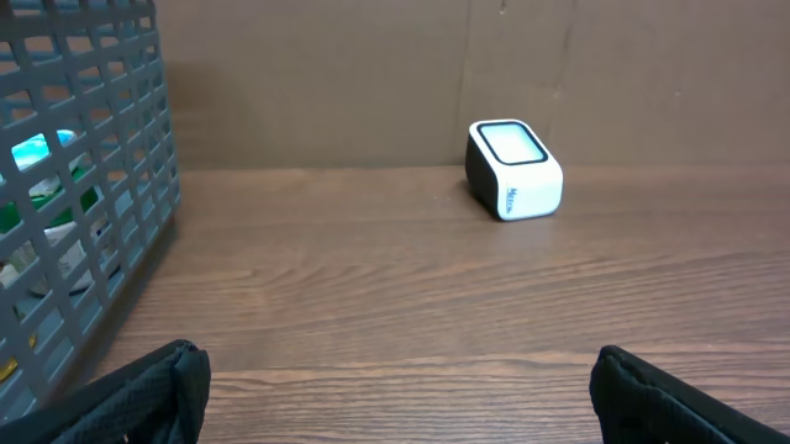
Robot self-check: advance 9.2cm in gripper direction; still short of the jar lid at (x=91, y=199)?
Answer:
yes
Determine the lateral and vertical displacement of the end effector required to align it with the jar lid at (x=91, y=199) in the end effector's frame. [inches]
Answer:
8.3 to the left / 1.3 down
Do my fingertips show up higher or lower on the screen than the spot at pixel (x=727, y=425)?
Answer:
higher
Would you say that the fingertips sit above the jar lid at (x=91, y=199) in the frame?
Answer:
no
